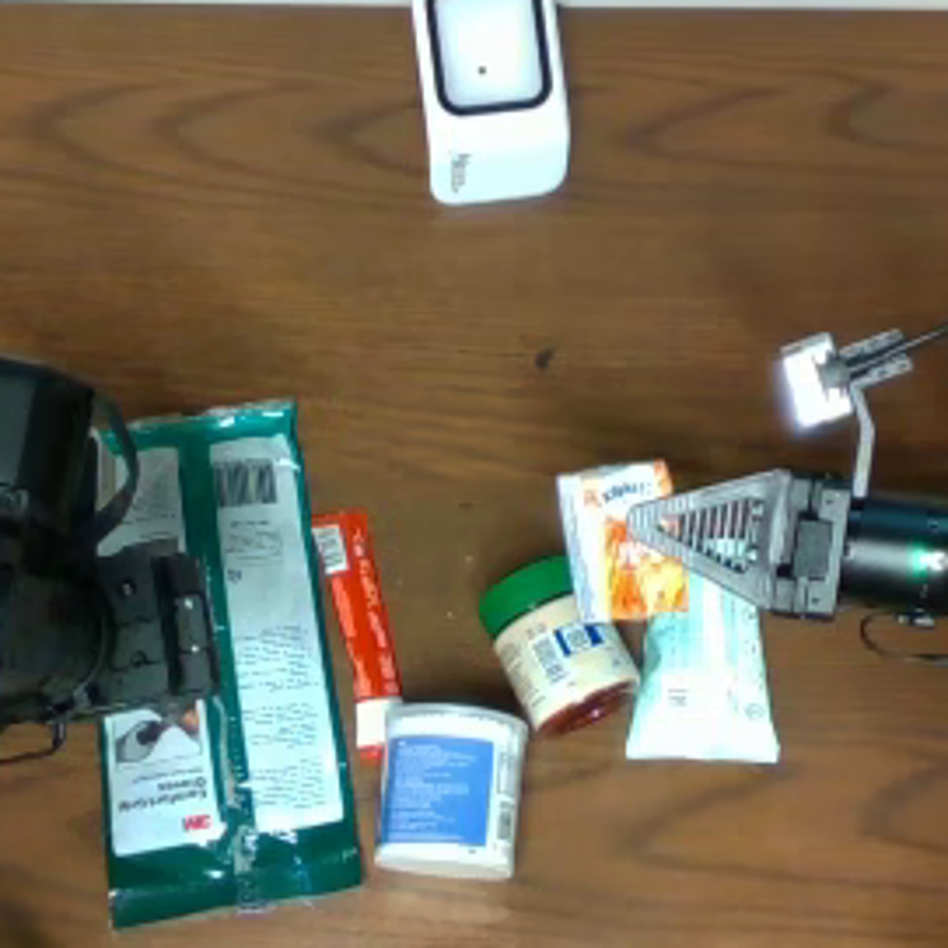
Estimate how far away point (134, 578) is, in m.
0.69
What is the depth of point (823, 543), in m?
0.75
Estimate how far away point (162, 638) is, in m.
0.68
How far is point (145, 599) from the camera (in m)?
0.69
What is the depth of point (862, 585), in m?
0.73
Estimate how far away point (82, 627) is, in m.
0.65
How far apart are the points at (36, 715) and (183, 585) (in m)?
0.09
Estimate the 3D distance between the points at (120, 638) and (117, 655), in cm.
0.8
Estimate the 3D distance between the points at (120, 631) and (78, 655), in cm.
4.2
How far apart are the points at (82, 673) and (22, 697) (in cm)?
2.7
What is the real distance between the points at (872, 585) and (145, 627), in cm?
32.9
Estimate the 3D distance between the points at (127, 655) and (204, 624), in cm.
3.7
